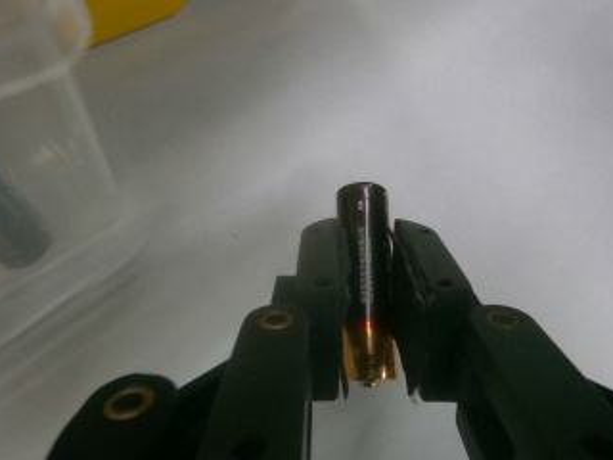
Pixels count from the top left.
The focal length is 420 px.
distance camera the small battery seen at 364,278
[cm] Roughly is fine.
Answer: 10cm.
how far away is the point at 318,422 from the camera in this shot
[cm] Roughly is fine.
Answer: 12cm.
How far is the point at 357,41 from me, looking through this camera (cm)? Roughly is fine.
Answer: 18cm.
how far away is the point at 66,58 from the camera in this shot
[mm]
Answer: 147mm.
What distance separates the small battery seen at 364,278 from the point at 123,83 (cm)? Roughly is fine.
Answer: 11cm.
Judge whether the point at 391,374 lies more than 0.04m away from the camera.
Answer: Yep.
